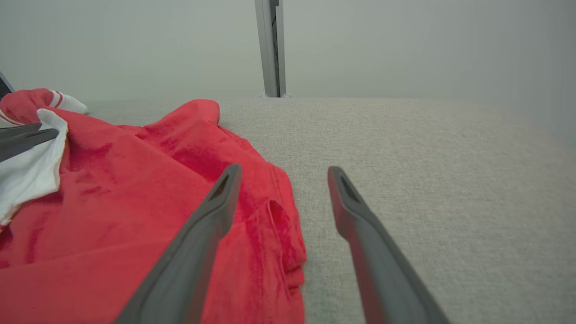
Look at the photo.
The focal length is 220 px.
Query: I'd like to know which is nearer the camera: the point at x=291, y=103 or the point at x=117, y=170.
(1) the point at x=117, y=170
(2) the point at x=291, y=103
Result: 1
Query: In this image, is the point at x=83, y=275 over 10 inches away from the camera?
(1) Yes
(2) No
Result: 2
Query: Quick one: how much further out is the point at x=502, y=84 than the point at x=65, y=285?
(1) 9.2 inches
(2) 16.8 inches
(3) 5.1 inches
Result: 2
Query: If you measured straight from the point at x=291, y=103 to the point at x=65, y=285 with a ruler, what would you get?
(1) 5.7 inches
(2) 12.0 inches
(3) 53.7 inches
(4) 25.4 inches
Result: 2
